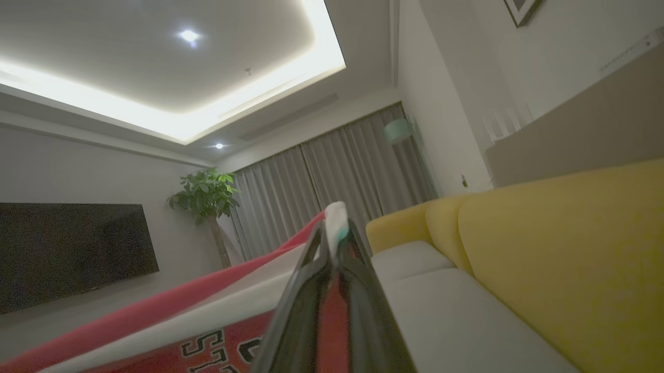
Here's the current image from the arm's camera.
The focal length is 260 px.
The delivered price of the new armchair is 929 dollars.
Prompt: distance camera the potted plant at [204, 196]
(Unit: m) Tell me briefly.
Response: Approximately 3.08 metres.

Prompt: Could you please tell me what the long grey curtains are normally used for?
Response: They are normally used to cover a window, blocking light and giving privacy.

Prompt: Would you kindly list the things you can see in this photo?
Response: I can see a gripper, red and white fabric, a sofa, a wall-mounted screen, a leafy plant, curtains, a lamp and ceiling lights.

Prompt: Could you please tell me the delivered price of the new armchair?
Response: The delivered price of the new armchair is 929 dollars.

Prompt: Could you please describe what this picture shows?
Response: A gripper holds up a red and white piece of fabric in a living room, with a yellow and grey sofa on the right and softly glowing lights in the ceiling.

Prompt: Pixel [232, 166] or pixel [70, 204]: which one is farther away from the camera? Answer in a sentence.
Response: The more distant is pixel [232, 166].

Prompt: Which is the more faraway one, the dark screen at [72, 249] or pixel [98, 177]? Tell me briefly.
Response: Pixel [98, 177].

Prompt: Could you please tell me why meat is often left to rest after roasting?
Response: Resting lets the juices settle back through the meat, so it stays moister when cut.

